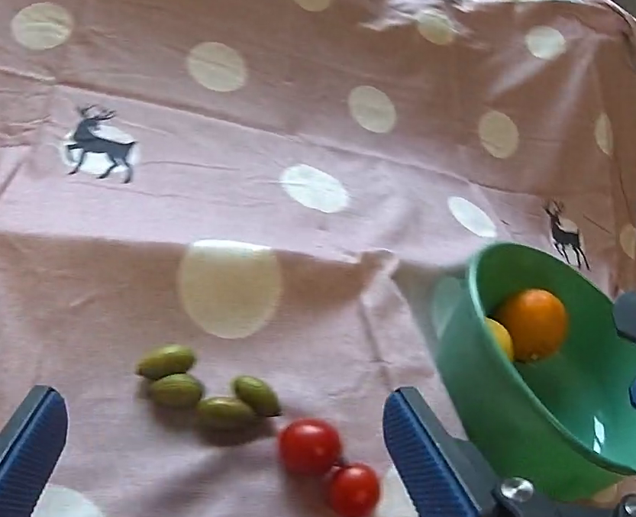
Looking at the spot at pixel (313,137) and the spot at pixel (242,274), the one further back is the spot at pixel (313,137).
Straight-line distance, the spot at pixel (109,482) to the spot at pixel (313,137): 410 millimetres.
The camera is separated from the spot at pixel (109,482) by 186 millimetres.
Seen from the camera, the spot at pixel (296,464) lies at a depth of 217 millimetres.
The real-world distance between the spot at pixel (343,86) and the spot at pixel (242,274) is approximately 357 millimetres.
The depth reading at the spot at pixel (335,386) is 273 millimetres.
